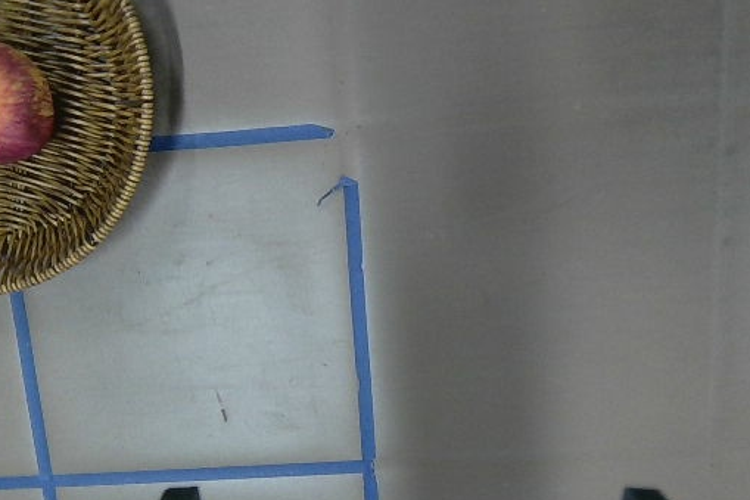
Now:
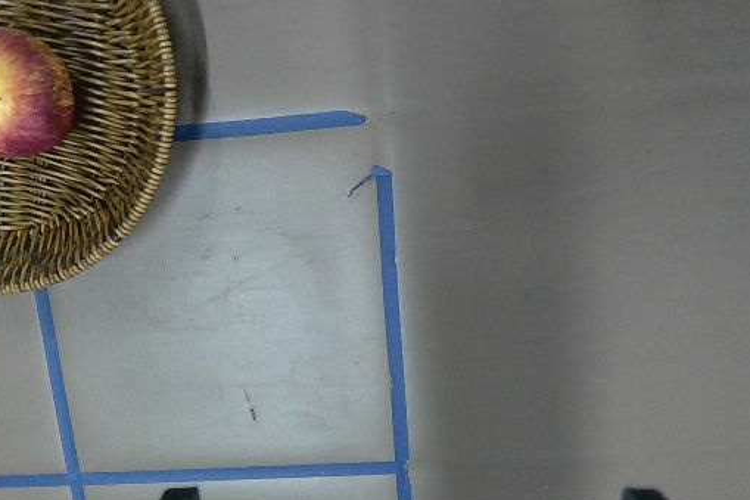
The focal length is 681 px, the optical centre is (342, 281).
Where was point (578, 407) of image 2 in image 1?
[535, 407]
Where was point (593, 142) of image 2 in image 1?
[546, 155]
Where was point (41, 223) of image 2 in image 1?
[19, 229]
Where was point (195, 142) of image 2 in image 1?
[170, 152]
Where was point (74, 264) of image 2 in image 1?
[51, 267]
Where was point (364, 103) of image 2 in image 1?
[332, 118]
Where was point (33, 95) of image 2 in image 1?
[14, 104]
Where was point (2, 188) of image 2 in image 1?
out of view
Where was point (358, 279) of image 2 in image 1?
[327, 284]
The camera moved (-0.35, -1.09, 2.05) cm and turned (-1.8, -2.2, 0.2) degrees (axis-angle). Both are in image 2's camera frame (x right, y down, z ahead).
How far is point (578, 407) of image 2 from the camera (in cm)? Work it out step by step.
Match in image 1: (535, 407)
Lens distortion: small
With the camera's turn undone = (535, 407) rotated by (1.8, 2.2, -0.2) degrees = (563, 386)
Shift in y = 386 - 407 = -21 px
Pixels from centre = 386 - 281 = 105 px
Depth = (focal length × move down - pixels from centre × move ahead) / shift = (681 × (-1.09) - 105 × 2.05) / (-21) = (-742.29 - 215.25) / (-21) = -957.54 / (-21) = 45.6 cm
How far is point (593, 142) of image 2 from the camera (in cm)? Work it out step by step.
Match in image 1: (546, 155)
Lens distortion: small
With the camera's turn undone = (546, 155) rotated by (1.8, 2.2, -0.2) degrees = (576, 130)
Shift in x = 576 - 593 = -17 px
Pixels from centre = 576 - 342 = 234 px
Depth = (focal length × move right - pixels from centre × move ahead) / shift = (681 × (-0.35) - 234 × 2.05) / (-17) = (-238.35 - 479.7) / (-17) = -718.05 / (-17) = 42.2 cm
